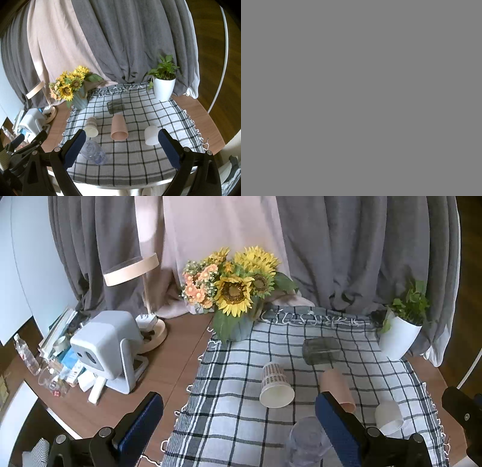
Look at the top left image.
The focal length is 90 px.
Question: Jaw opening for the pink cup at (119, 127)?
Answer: 6.6 centimetres.

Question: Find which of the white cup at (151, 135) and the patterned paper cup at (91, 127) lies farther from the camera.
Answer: The patterned paper cup.

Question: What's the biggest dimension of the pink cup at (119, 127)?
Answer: 12.4 centimetres.

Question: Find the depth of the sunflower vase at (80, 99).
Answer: 54.1 centimetres.

